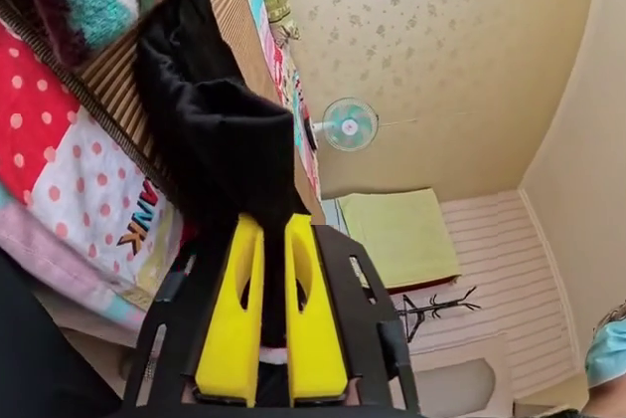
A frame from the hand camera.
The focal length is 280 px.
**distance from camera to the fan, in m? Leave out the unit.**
2.19

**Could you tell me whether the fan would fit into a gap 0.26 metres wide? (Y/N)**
N

